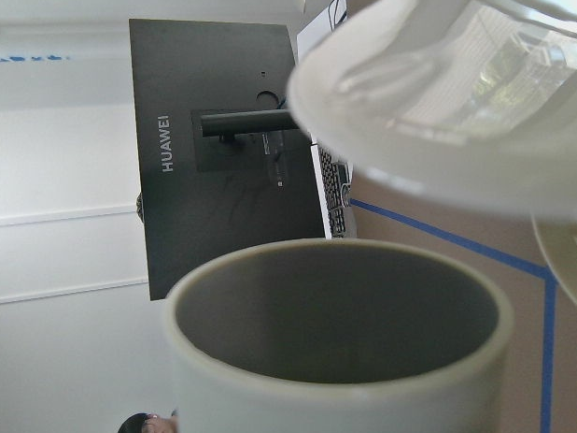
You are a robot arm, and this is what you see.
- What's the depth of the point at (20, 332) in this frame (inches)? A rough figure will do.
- Close to 94 inches.
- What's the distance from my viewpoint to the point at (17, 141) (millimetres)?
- Roughly 2284 millimetres from the viewpoint.
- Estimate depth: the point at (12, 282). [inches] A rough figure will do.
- I'd estimate 93 inches.
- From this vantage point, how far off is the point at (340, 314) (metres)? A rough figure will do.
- It's 0.15 metres away.
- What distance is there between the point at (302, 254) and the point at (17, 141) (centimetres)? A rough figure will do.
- Estimated: 260 centimetres.
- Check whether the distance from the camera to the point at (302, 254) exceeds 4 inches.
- yep
